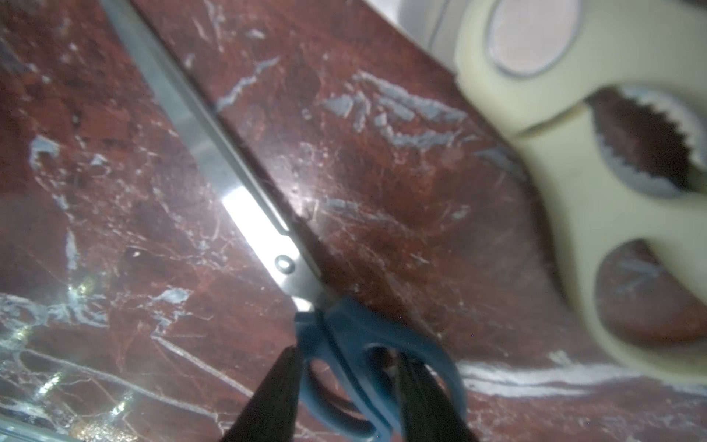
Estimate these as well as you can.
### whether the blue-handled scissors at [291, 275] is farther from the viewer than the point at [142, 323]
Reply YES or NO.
NO

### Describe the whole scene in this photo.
Two pairs of scissors lie on a reddish-brown stone-look surface with pale veins, one with blue handles and the other with cream or pale yellow handles. Dark gripper fingers show at the bottom edge, close to the blue handles. The image is a bit hazy, and some light glints off the surface and the metal blade.

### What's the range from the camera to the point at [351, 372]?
95 millimetres

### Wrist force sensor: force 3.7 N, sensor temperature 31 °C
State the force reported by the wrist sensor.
3.7 N

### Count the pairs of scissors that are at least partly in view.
There are two pairs of scissors in view.

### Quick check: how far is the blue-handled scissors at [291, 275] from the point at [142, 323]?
85 millimetres

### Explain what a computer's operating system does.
An operating system manages the computer's hardware and lets other programs run on it.

